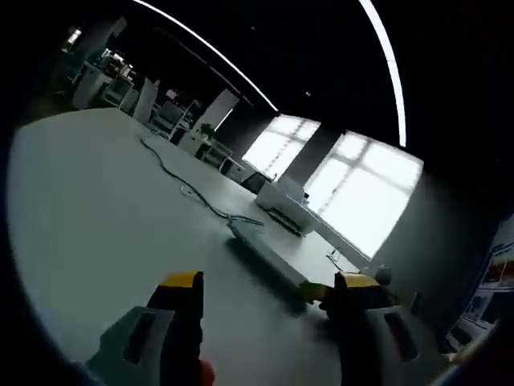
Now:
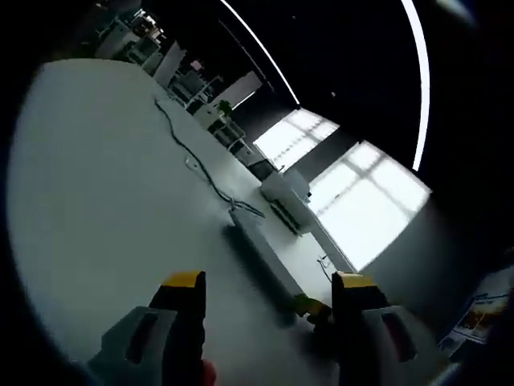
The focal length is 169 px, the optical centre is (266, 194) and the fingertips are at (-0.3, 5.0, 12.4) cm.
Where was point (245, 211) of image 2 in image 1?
[242, 222]
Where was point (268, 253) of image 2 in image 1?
[275, 258]
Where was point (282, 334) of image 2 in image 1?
[292, 322]
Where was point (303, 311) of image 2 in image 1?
[312, 298]
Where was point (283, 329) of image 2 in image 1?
[293, 318]
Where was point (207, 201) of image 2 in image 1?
[205, 220]
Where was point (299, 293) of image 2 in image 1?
[302, 282]
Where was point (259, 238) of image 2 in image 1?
[263, 246]
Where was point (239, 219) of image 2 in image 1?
[240, 231]
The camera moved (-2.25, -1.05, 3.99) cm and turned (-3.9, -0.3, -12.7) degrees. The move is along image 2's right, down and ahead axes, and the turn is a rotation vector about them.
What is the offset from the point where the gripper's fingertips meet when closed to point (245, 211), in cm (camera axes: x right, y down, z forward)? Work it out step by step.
Same point in image 1: (242, 222)
Lens distortion: small
Without the rotation = (242, 222) rotated by (3.9, 0.3, 12.7) degrees = (239, 205)
Shift in x = 239 − 245 = -6 px, too small to triangulate
Depth by eye ≈ 30.0 cm
Right of the camera = (x − centre x) × depth / focal length = (245 − 266) × 30.0 / 169 = -3.7 cm
Down from the camera = (y − centre y) × depth / focal length = (211 − 194) × 30.0 / 169 = 3.0 cm
Offset = (right, down, depth) − fingertips = (-3.7, 3.0, 30.0) − (-0.3, 5.0, 12.4) = (-3.4, -2.0, 17.6) cm
Between the fingers? no
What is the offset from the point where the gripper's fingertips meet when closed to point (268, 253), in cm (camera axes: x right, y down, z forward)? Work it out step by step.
Same point in image 1: (275, 258)
Lens distortion: small
Without the rotation = (275, 258) rotated by (3.9, 0.3, 12.7) degrees = (263, 246)
Shift in y = 246 − 253 = -7 px, too small to triangulate
Depth by eye ≈ 27.1 cm
Right of the camera ≈ 0.3 cm
Down from the camera ≈ 9.9 cm
Offset = (right, down, depth) − fingertips = (0.3, 9.9, 27.1) − (-0.3, 5.0, 12.4) = (0.6, 4.9, 14.7) cm
Between the fingers? no
